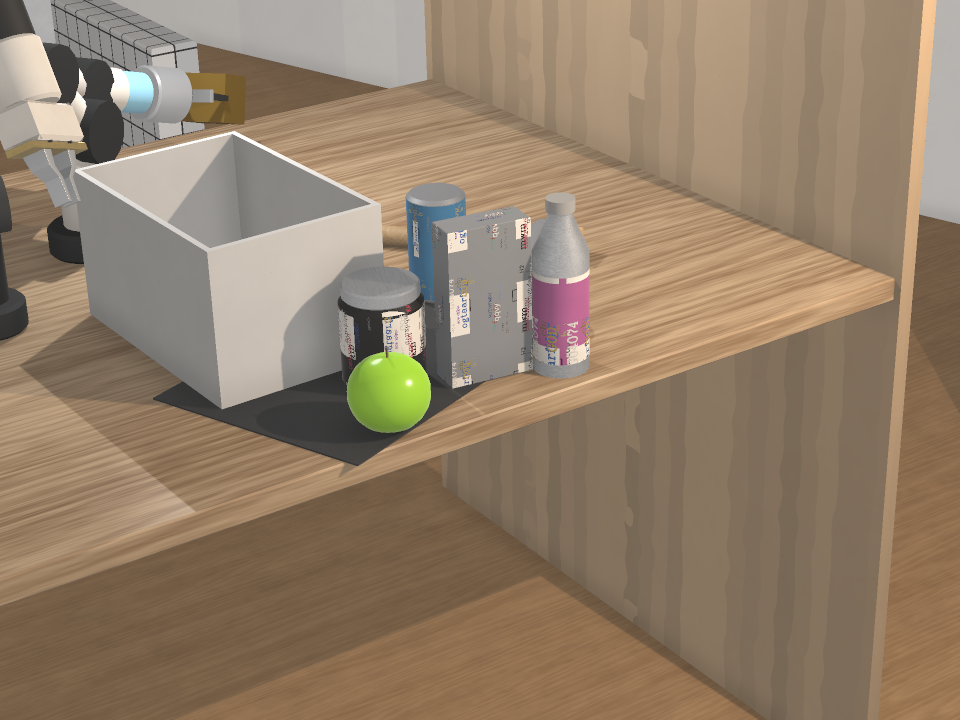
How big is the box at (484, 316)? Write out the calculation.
True size: about 17.5 cm
Edge pixels: (480, 212), (487, 380)
Size in the image = sqrt((487 - 480)^2 + (380 - 212)^2) = 168 px
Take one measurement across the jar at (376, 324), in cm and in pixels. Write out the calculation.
True size: about 8.6 cm
Edge pixels: (339, 327), (424, 321)
Size in the image = sqrt((424 - 339)^2 + (327 - 321)^2) = 85 px
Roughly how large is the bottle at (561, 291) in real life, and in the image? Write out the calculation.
True size: about 19.2 cm
Edge pixels: (561, 192), (561, 377)
Size in the image = 377 - 192 = 185 px
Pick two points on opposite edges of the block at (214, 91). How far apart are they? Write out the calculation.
True size: about 6.5 cm
Edge pixels: (213, 123), (215, 73)
Size in the image = sqrt((215 - 213)^2 + (123 - 73)^2) = 50 px
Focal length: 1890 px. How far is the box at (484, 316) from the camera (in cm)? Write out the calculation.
Depth = focal length * true size / size in the image = 1890 * 17.5 / 168 = 196.9 cm
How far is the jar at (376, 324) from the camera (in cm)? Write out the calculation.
Depth = focal length * true size / size in the image = 1890 * 8.6 / 85 = 191.2 cm
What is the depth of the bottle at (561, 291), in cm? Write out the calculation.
Depth = focal length * true size / size in the image = 1890 * 19.2 / 185 = 196.2 cm
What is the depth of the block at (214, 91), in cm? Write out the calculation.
Depth = focal length * true size / size in the image = 1890 * 6.5 / 50 = 245.7 cm
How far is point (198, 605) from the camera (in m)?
2.883
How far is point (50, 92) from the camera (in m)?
1.487
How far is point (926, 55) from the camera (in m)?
2.037
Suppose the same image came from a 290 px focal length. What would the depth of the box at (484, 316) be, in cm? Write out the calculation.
Depth = focal length * true size / size in the image = 290 * 17.5 / 168 = 30.2 cm
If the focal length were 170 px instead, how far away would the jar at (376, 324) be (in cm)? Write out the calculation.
Depth = focal length * true size / size in the image = 170 * 8.6 / 85 = 17.2 cm
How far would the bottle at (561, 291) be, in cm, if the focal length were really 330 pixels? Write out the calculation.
Depth = focal length * true size / size in the image = 330 * 19.2 / 185 = 34.2 cm
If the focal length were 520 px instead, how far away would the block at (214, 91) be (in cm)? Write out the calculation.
Depth = focal length * true size / size in the image = 520 * 6.5 / 50 = 67.6 cm
